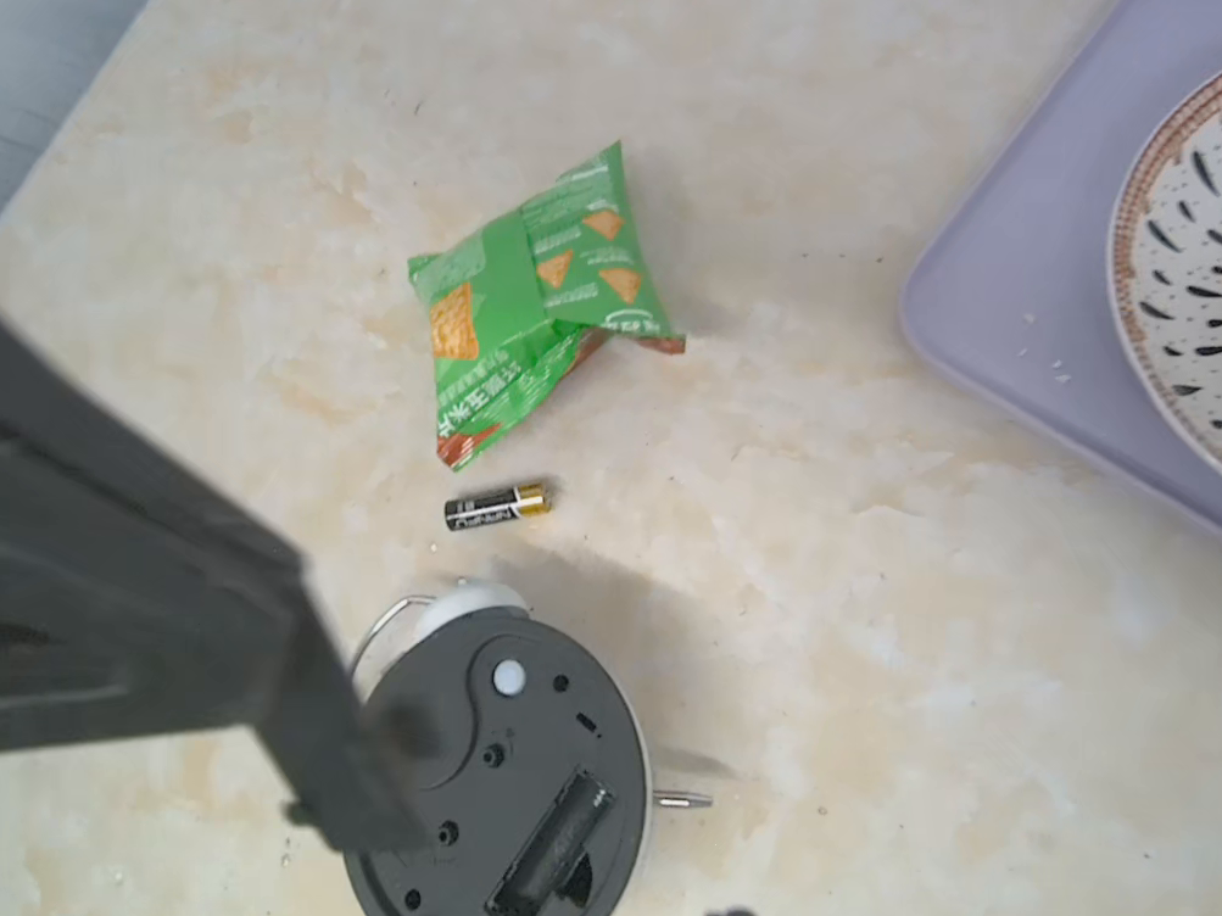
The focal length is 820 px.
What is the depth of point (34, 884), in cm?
38.2
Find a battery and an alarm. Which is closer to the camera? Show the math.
Battery: at (500, 507), depth: about 37.5 cm
Alarm: at (500, 791), depth: about 28.8 cm
Depths: 28.8 < 37.5
Answer: alarm
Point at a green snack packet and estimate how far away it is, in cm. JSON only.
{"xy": [539, 284], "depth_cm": 34.8}
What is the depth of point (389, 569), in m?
0.39
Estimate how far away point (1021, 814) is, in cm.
28.5
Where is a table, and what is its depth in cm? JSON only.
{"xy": [879, 719], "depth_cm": 30.8}
